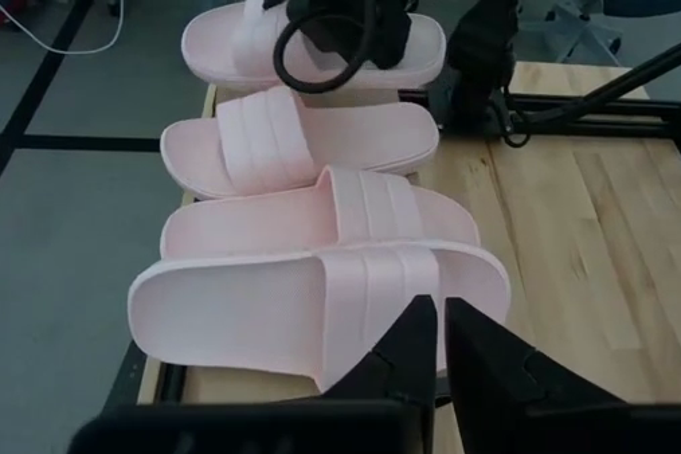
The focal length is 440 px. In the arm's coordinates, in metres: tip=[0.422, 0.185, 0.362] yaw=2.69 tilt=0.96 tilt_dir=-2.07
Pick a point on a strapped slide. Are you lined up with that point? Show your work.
Strapped slide: pixel (255, 152)
Where the gripper would land if lowered vertically: below the image
Gap right in the image ≈ -0.126 m
Gap up in the image ≈ 0.240 m
Image right, in the arm's axes = (cos(yaw), sin(yaw)) = (cos(2.69), sin(2.69)) = (-0.900, 0.436)
Image up, in the arm's axes = (-sin(yaw), cos(yaw)) = (-0.436, -0.900)
Move = gap right × image right + gap up × image up = -0.126 × (-0.900, 0.436) + 0.240 × (-0.436, -0.900) = (0.009, -0.271) m
Goal = tip + move = (0.422, 0.185) + (0.009, -0.271) = (0.431, -0.086) m
Length of the move = √(0.009² + (-0.271)²) = 0.271 m
Lined up (within 0.02 m)? 0.271 ≥ 0.02, so no
